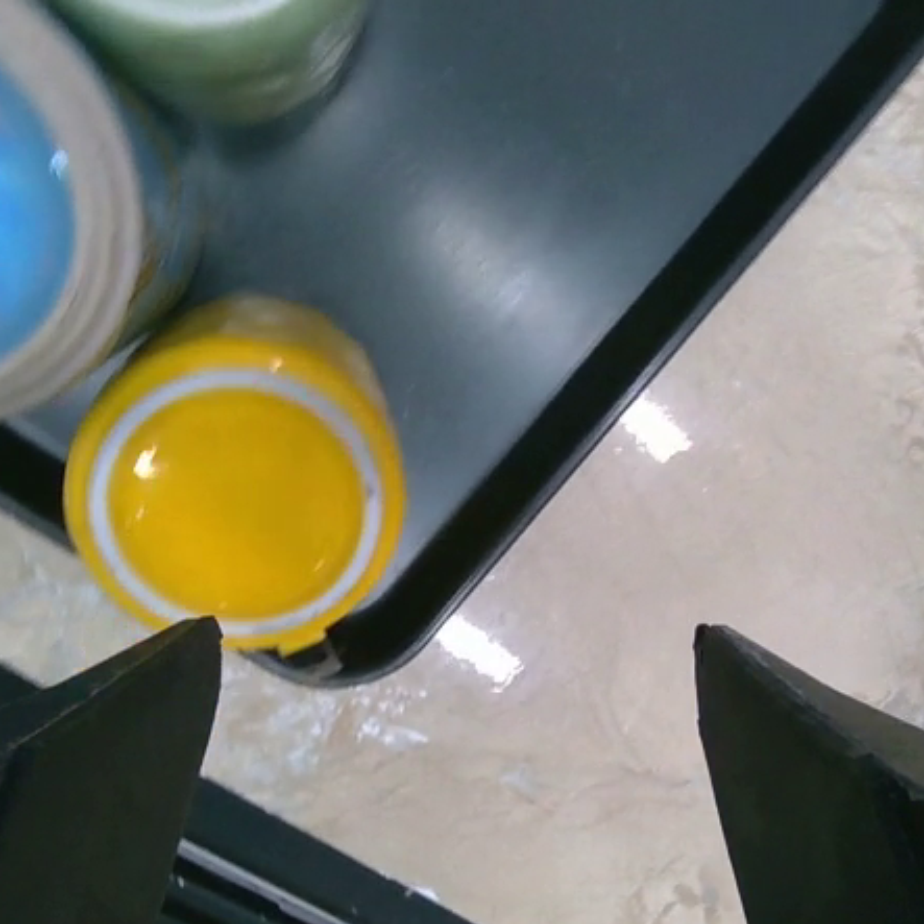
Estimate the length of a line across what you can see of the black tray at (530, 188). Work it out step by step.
Real span ≈ 13.5 cm
Edges: (333, 99), (654, 372)
Apparent span = √((654 - 333)² + (372 - 99)²) = 421 px
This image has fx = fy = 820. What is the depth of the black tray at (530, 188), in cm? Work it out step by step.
Depth = focal length × real span / apparent span = 820 × 13.5 / 421 = 26.3 cm
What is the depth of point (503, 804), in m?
0.350
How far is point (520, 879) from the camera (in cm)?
36.6
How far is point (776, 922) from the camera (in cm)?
10.6
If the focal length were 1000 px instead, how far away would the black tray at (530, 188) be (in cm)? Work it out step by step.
Depth = focal length × real span / apparent span = 1000 × 13.5 / 421 = 32.1 cm
